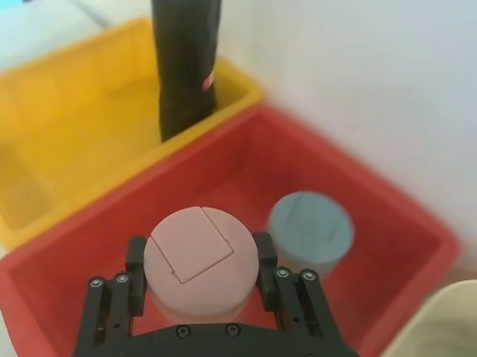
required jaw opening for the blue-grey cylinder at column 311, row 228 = 47 millimetres.
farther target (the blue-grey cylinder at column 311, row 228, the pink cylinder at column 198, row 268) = The blue-grey cylinder.
